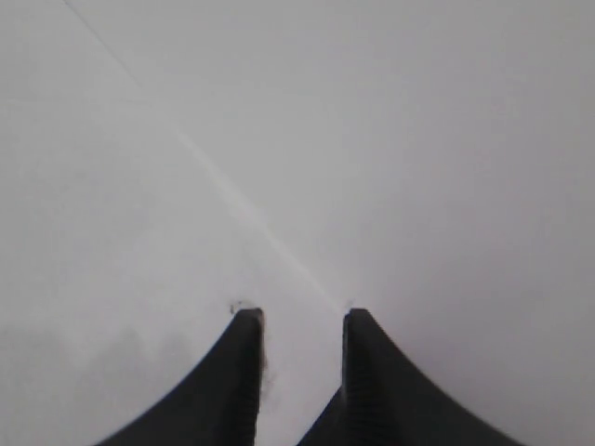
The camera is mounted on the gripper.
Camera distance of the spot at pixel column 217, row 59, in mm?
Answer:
336 millimeters
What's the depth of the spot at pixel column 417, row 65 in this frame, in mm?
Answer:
268 millimeters
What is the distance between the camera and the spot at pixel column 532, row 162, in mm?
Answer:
253 millimeters
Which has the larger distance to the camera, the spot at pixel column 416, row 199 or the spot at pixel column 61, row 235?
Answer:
the spot at pixel column 416, row 199
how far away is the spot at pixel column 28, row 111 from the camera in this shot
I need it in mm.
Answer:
284 millimeters
